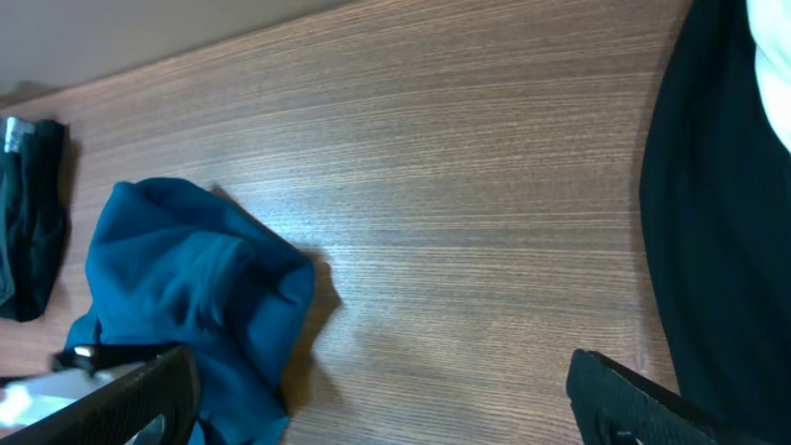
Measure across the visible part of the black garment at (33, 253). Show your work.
True size ~ 22.9 cm
Edge pixels: (33, 134), (33, 318)
Size in the image = 318 - 134 = 184 px
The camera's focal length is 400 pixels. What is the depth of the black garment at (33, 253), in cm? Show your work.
Depth = focal length * true size / size in the image = 400 * 22.9 / 184 = 49.8 cm
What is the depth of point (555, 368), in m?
0.27
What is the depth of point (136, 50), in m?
0.46
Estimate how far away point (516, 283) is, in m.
0.29
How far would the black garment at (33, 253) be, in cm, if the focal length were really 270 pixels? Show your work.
Depth = focal length * true size / size in the image = 270 * 22.9 / 184 = 33.6 cm
